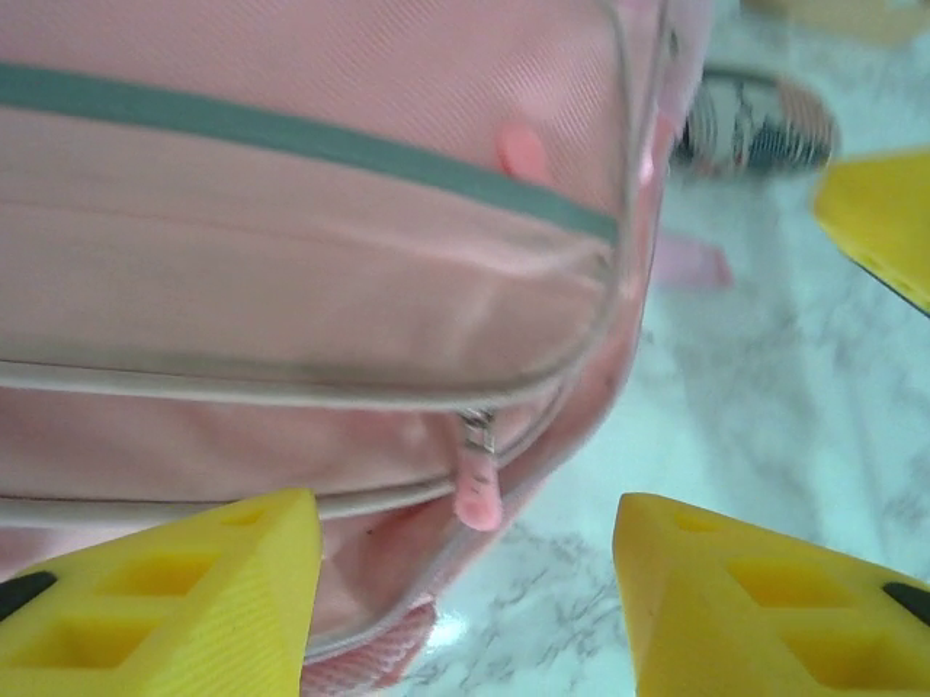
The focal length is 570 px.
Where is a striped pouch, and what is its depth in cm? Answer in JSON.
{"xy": [754, 124], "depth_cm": 30.9}
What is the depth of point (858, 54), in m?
0.469
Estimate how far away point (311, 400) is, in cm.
12.0
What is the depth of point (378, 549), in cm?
16.3
